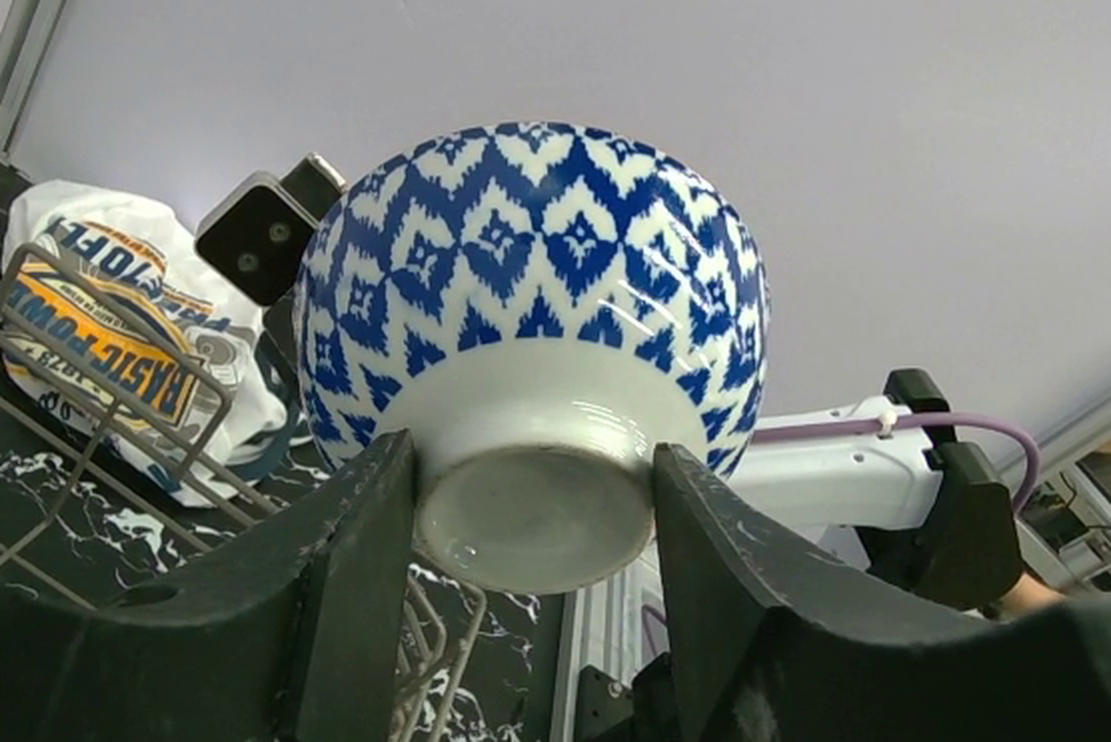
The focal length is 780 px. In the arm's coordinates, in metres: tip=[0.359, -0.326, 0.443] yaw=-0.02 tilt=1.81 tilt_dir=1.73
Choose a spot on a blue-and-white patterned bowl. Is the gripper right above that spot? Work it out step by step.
Blue-and-white patterned bowl: at (536, 297)
Going straight down, the gripper lands at: (540, 460)
Gap right in the image ≈ -0.018 m
Gap up in the image ≈ 0.012 m
Image right, in the arm's axes = (cos(yaw), sin(yaw)) = (cos(-0.02), sin(-0.02)) = (1.000, -0.020)
Image up, in the arm's axes = (-sin(yaw), cos(yaw)) = (0.020, 1.000)
Move = gap right × image right + gap up × image up = -0.018 × (1.000, -0.020) + 0.012 × (0.020, 1.000) = (-0.018, 0.012) m
Goal = tip + move = (0.359, -0.326) + (-0.018, 0.012) = (0.341, -0.314) m
Distance to move = √((-0.018)² + 0.012²) = 0.022 m
Lined up (within 0.02 m)? 0.022 ≥ 0.02, so no
